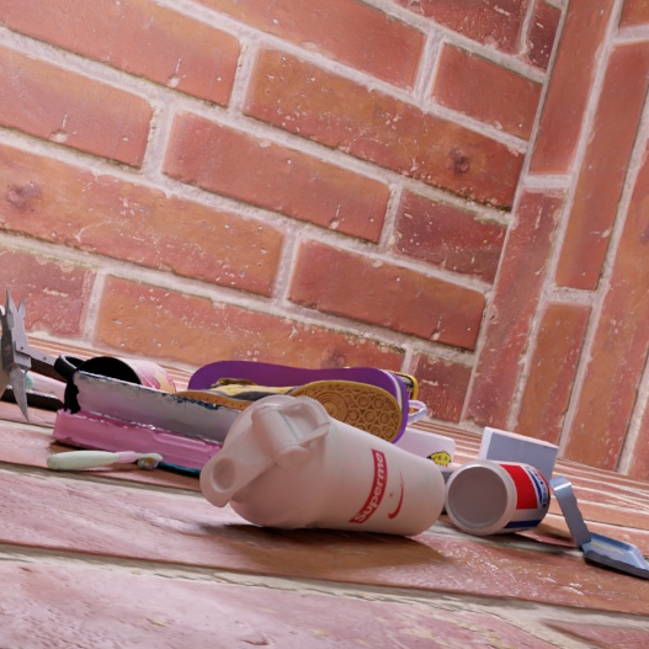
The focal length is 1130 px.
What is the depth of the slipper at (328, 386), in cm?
121.0
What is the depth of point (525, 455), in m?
1.253
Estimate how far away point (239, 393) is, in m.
1.079
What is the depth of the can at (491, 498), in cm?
109.7
